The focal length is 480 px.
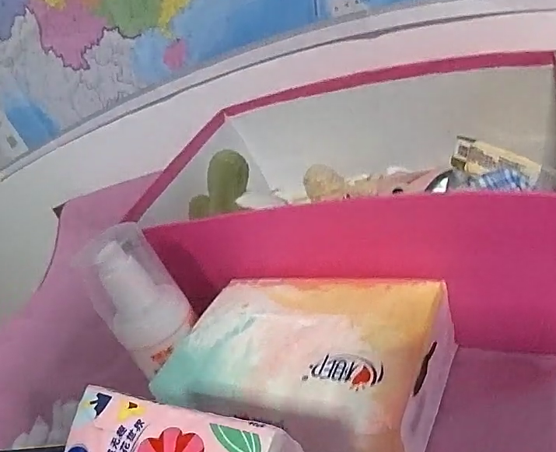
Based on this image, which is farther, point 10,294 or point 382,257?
point 10,294

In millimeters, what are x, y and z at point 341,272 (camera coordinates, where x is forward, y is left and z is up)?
(239, -32, -23)

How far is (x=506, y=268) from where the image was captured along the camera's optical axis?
0.629 ft

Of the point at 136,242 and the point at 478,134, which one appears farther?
the point at 478,134

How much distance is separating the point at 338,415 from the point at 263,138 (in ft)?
1.00

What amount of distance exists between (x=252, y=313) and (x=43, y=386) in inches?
9.58

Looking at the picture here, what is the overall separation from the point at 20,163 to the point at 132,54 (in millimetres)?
351

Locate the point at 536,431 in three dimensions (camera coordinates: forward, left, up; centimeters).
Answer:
(17.6, -11.7, -7.9)

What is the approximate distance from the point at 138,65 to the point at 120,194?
0.18 m

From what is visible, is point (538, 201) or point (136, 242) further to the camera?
point (136, 242)

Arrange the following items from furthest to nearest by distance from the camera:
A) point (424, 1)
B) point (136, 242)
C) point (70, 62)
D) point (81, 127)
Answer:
point (81, 127)
point (70, 62)
point (424, 1)
point (136, 242)

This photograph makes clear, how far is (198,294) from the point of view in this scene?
30.1 cm

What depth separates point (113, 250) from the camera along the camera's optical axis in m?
0.23

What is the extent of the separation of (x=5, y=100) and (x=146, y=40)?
305 mm

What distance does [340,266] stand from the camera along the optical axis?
0.776 ft

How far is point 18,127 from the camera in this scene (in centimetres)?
64.9

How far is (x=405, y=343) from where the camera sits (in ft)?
0.59

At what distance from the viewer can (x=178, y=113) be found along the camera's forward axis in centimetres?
50.9

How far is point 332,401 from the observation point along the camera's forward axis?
168mm

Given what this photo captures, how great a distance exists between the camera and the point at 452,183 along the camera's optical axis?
0.27 m

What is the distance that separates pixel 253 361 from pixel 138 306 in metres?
0.07

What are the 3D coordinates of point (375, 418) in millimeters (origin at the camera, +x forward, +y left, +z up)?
(156, -35, -65)

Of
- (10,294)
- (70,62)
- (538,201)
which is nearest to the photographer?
(538,201)
